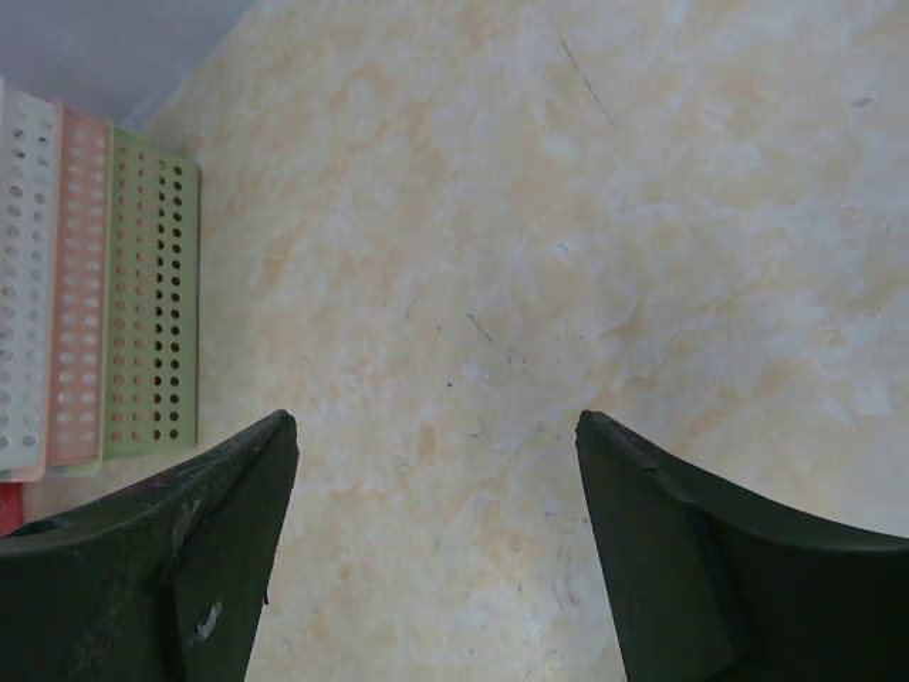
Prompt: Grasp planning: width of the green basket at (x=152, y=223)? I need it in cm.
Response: Probably around 7.4 cm.

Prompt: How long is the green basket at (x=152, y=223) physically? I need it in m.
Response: Roughly 0.262 m.

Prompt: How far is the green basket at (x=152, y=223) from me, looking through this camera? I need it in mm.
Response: Around 474 mm.

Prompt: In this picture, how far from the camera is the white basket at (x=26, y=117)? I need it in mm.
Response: I'd estimate 414 mm.

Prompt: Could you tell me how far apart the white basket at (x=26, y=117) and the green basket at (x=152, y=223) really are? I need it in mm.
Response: About 110 mm apart.

